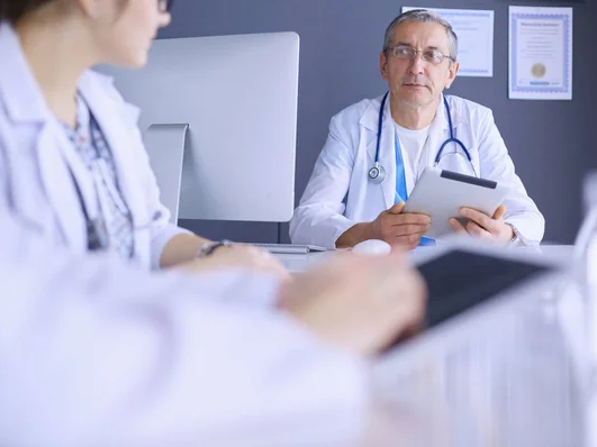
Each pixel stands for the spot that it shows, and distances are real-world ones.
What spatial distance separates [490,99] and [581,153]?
506mm

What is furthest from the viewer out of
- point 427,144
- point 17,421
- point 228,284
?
point 427,144

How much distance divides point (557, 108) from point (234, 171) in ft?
7.41

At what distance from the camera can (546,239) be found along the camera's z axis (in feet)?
10.6

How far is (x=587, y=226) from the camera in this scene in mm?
787

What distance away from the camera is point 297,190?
316 cm

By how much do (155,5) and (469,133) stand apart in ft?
5.84

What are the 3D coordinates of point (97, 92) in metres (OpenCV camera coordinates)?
(-0.32, -0.21, 1.09)

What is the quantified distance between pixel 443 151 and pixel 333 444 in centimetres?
216

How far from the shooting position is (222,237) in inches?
122

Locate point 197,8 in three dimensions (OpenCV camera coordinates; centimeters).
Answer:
(-45, -96, 310)

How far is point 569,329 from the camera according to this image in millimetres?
637

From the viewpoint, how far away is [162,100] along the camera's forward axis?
151cm

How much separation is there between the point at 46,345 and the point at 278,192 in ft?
3.55

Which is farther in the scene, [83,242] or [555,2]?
[555,2]

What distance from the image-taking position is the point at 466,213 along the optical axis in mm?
1648

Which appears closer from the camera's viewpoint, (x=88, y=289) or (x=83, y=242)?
(x=88, y=289)

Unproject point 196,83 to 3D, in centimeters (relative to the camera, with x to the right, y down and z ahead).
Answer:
(-22, -30, 148)

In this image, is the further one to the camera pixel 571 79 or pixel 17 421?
pixel 571 79

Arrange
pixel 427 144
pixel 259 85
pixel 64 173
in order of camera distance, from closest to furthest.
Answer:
pixel 64 173 → pixel 259 85 → pixel 427 144

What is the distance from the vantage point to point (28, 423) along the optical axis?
374 mm

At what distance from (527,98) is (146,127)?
223cm

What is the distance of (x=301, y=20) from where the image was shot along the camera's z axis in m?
3.11
